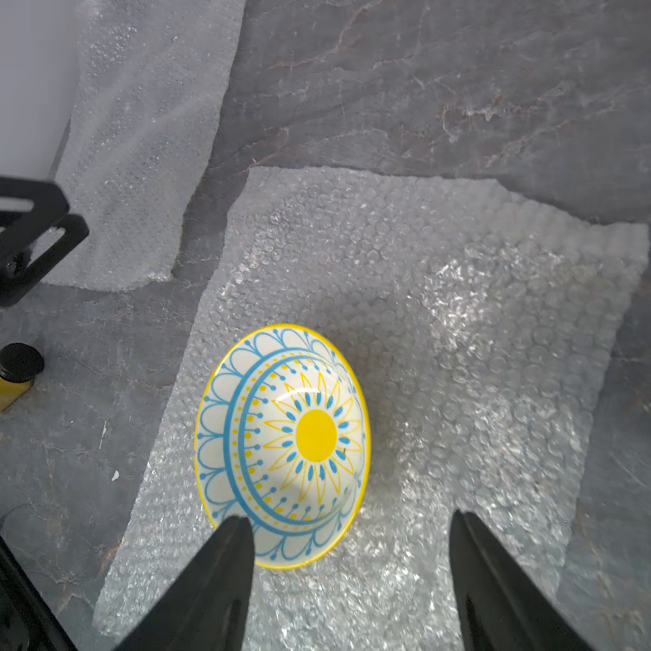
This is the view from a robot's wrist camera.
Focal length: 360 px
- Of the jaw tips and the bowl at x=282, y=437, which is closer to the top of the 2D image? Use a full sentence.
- The bowl at x=282, y=437 is nearer the top of the 2D image than the jaw tips.
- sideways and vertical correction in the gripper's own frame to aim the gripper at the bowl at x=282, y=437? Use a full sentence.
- The alignment correction needed for the bowl at x=282, y=437 in the gripper's frame is 1.9 in left and 3.3 in down.
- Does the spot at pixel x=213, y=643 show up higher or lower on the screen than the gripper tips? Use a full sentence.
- In the camera image, the spot at pixel x=213, y=643 appears lower than the gripper tips.
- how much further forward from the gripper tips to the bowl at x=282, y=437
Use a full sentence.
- Measured along the approach axis, the fingertips are short of the bowl at x=282, y=437 by 4.8 in.
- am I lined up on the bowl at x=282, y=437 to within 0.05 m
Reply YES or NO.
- NO
